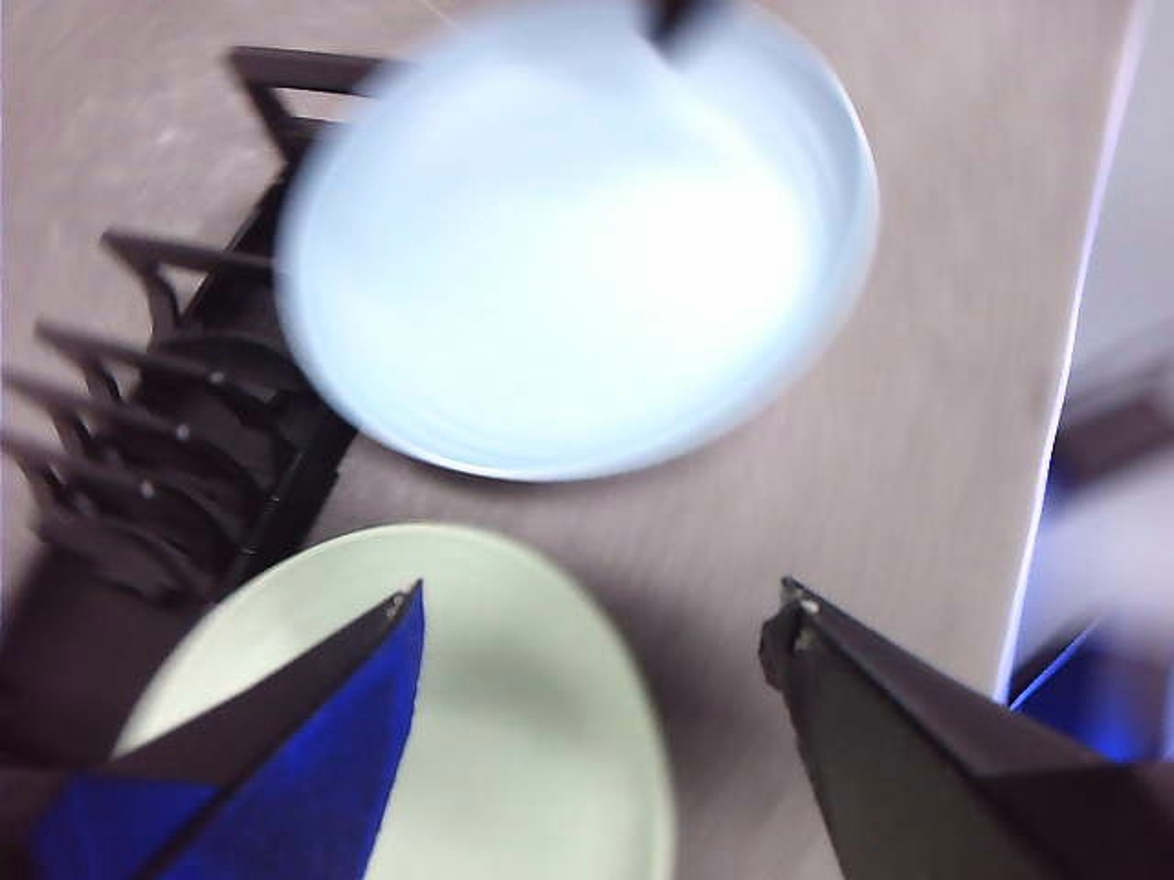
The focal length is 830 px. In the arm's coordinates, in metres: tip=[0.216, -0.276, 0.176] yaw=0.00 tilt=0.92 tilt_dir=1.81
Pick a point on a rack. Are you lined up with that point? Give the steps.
Rack: pixel (164, 422)
Spot straight below the gripper: (756, 769)
Gap right in the picture: about -0.190 m
Gap up in the picture: about 0.116 m
Picture right, in the arm's axes = (cos(yaw), sin(yaw)) = (cos(0.00), sin(0.00)) = (1.000, 0.000)
Picture up, in the arm's axes = (-sin(yaw), cos(yaw)) = (0.000, 1.000)
Move = gap right * picture right + gap up * picture up = -0.190 * (1.000, 0.000) + 0.116 * (0.000, 1.000) = (-0.190, 0.116) m
Target = tip + move = (0.216, -0.276) + (-0.190, 0.116) = (0.026, -0.160) m
Length of the move = sqrt((-0.190)^2 + 0.116^2) = 0.223 m
Lined up (within 0.02 m)? 0.223 >= 0.02, so no
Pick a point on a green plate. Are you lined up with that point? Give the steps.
Green plate: pixel (494, 734)
Spot straight below the gripper: (756, 769)
Gap right in the picture: about -0.090 m
Gap up in the picture: about 0.016 m
Picture right, in the arm's axes = (cos(yaw), sin(yaw)) = (cos(0.00), sin(0.00)) = (1.000, 0.000)
Picture up, in the arm's axes = (-sin(yaw), cos(yaw)) = (0.000, 1.000)
Move = gap right * picture right + gap up * picture up = -0.090 * (1.000, 0.000) + 0.016 * (0.000, 1.000) = (-0.090, 0.016) m
Target = tip + move = (0.216, -0.276) + (-0.090, 0.016) = (0.126, -0.260) m
Length of the move = sqrt((-0.090)^2 + 0.016^2) = 0.091 m
Lined up (within 0.02 m)? 0.091 >= 0.02, so no
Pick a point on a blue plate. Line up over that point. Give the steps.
Blue plate: pixel (578, 239)
Spot straight below the gripper: (756, 769)
Gap right in the picture: about -0.046 m
Gap up in the picture: about 0.201 m
Picture right, in the arm's axes = (cos(yaw), sin(yaw)) = (cos(0.00), sin(0.00)) = (1.000, 0.000)
Picture up, in the arm's axes = (-sin(yaw), cos(yaw)) = (0.000, 1.000)
Move = gap right * picture right + gap up * picture up = -0.046 * (1.000, 0.000) + 0.201 * (0.000, 1.000) = (-0.046, 0.201) m
Target = tip + move = (0.216, -0.276) + (-0.046, 0.201) = (0.170, -0.075) m
Length of the move = sqrt((-0.046)^2 + 0.201^2) = 0.206 m
Lined up already (within 0.02 m)? 0.206 >= 0.02, so no
